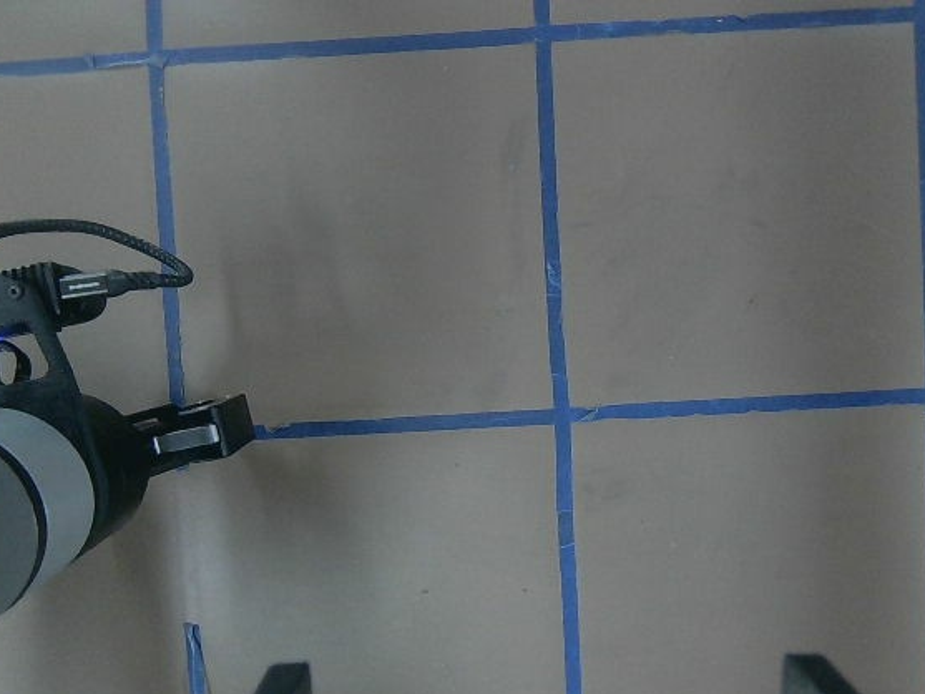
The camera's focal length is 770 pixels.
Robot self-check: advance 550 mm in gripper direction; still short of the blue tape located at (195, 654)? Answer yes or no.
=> No.
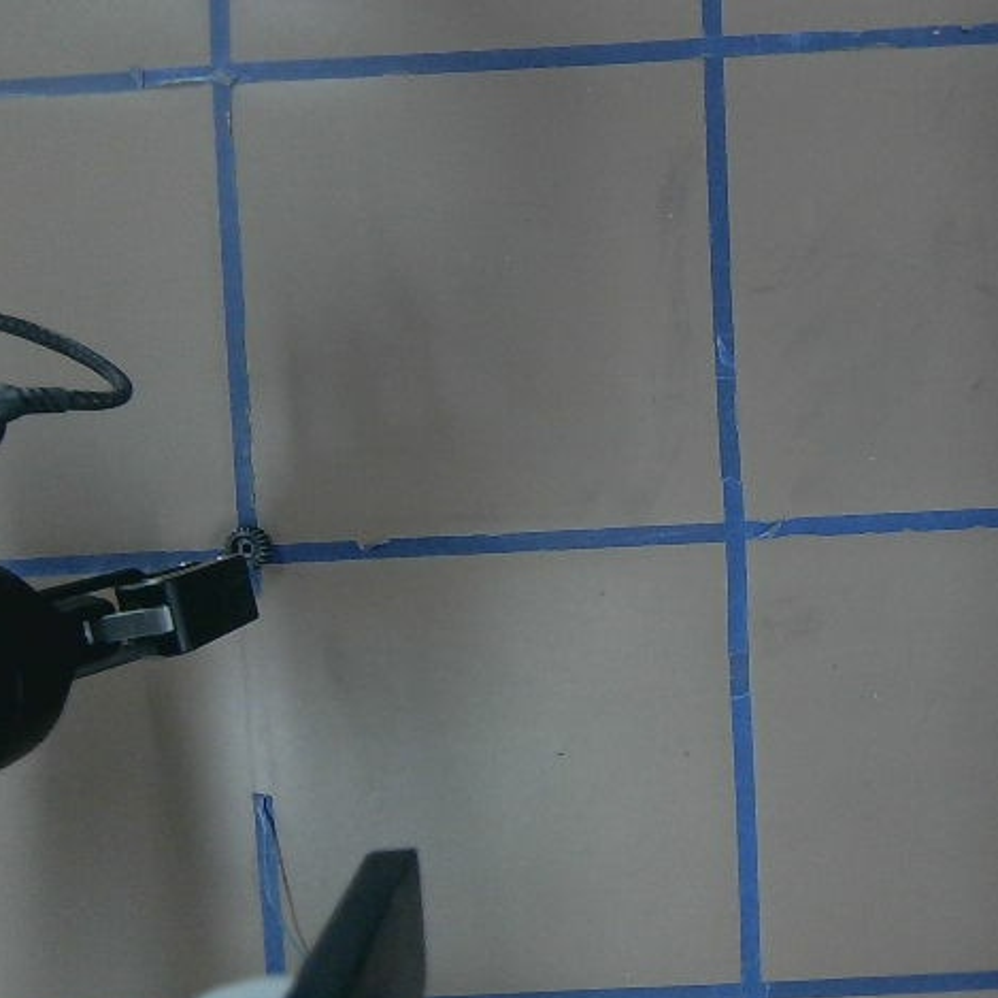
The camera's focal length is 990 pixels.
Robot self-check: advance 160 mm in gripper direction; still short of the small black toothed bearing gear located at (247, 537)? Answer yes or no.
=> Yes.
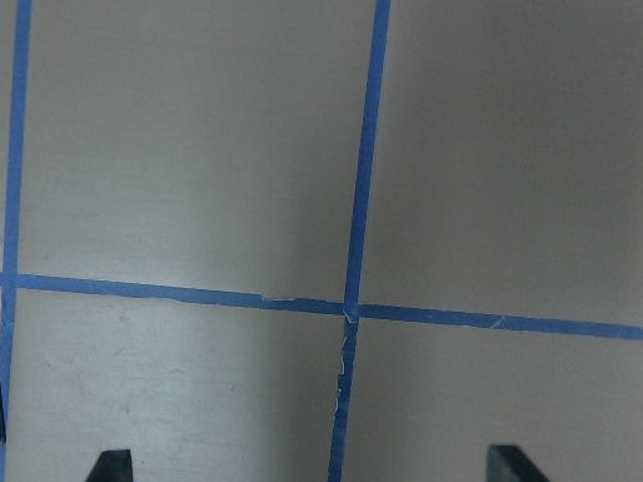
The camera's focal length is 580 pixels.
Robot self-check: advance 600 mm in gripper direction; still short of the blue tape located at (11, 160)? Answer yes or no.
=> No.
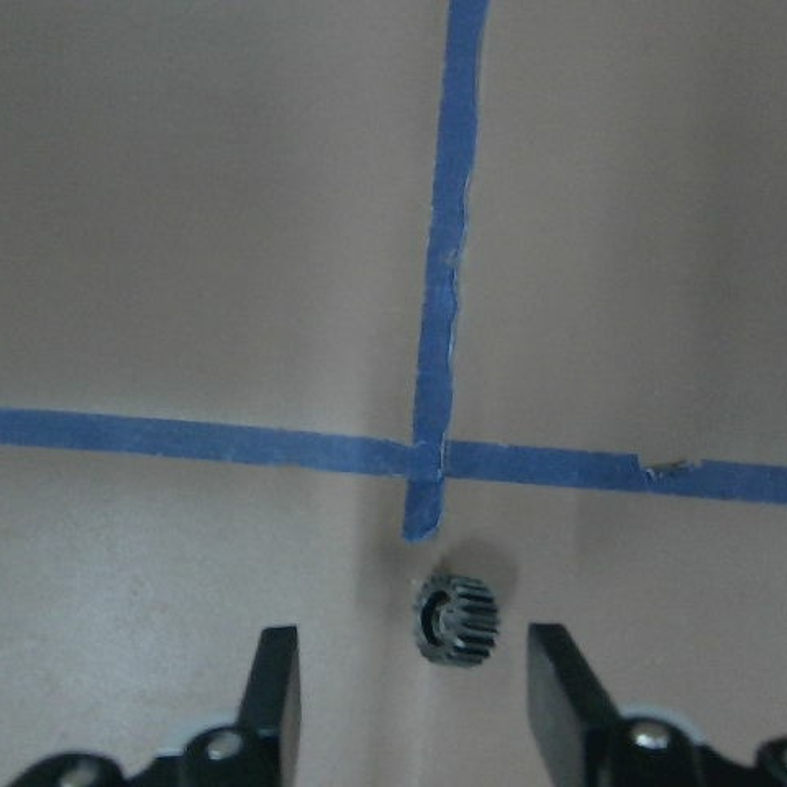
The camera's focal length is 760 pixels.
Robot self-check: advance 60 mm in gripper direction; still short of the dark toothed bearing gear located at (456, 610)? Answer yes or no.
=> No.
